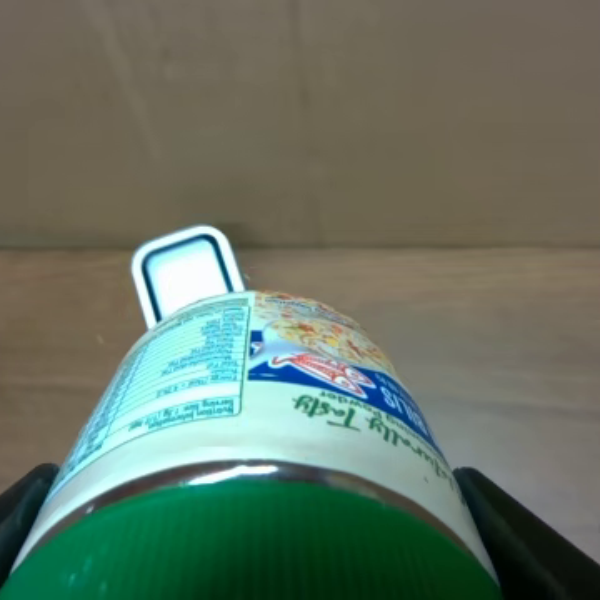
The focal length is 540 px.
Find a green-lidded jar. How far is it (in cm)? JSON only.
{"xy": [254, 484], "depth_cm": 6.4}
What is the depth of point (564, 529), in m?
0.394
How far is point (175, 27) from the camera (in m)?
0.380
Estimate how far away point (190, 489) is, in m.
0.064
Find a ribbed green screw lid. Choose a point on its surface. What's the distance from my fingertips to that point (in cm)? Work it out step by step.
Where the fingertips would meet: pixel (272, 495), depth ~ 9.5 cm
Ribbed green screw lid: pixel (242, 539), depth ~ 5.9 cm
Ahead = object depth - fingertip depth = 5.9 - 9.5 = -3.6 cm
Right of the fingertips ~ -0.3 cm
Down from the fingertips ~ -0.9 cm
Distance = sqrt(ahead**2 + right**2 + down**2) = sqrt((-3.6)**2 + (-0.3)**2 + (-0.9)**2) = 3.7 cm
